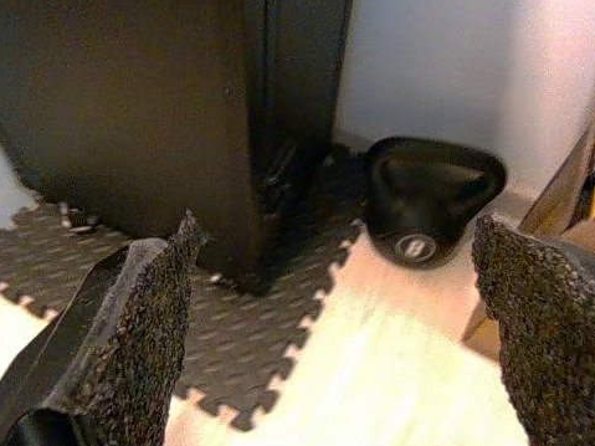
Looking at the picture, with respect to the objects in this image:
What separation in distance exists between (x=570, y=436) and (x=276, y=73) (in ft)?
1.699

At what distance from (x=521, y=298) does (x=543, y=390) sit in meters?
0.015

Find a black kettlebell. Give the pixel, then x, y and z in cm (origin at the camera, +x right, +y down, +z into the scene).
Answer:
(430, 198), at (21.4, -4.0, 81.7)

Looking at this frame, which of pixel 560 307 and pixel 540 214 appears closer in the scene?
pixel 560 307

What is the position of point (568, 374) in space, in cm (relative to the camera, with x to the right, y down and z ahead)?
(4.0, 2.2, 7.5)

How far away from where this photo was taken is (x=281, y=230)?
0.873 m

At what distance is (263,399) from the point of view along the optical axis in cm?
75.5

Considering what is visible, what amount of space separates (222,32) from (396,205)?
47.9 centimetres

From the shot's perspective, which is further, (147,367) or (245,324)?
(245,324)

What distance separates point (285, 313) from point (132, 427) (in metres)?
0.760

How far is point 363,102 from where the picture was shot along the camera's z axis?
95.8cm

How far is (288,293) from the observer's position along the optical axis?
33.17 inches

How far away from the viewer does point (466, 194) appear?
809mm

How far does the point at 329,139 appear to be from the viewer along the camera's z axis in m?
1.008

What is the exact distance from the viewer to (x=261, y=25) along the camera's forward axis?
46.4 centimetres

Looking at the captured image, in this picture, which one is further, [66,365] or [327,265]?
[327,265]

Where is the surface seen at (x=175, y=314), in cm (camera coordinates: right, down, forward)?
(-2.3, 1.7, 9.4)

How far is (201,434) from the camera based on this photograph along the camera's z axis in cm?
72.3
